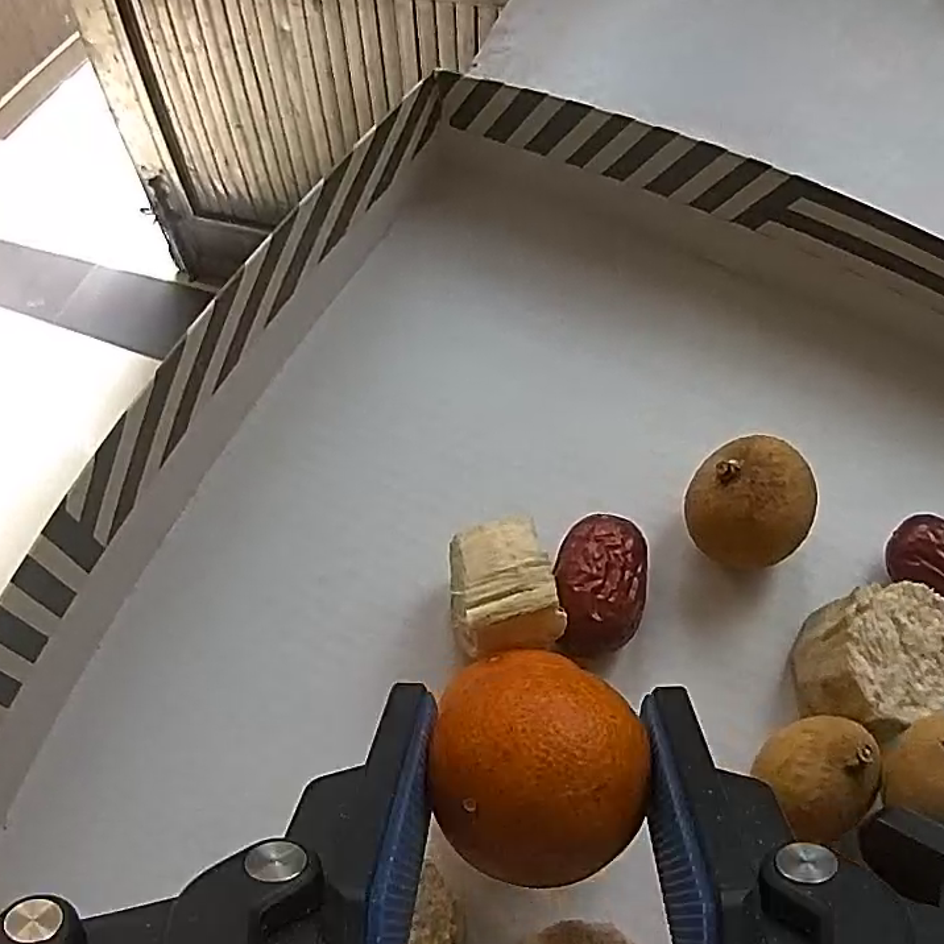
Report the depth value at the orange at <541, 750>.
(A) 9.9 cm (B) 4.8 cm
A

How wide does the brown fruit at <753, 495> measure?
(A) 2.7 cm (B) 0.6 cm (C) 1.2 cm (D) 5.7 cm
A

Judging by the image, how wide do you think the orange at <541, 750> is?
(A) 2.9 cm (B) 1.3 cm (C) 6.3 cm (D) 13.7 cm
A

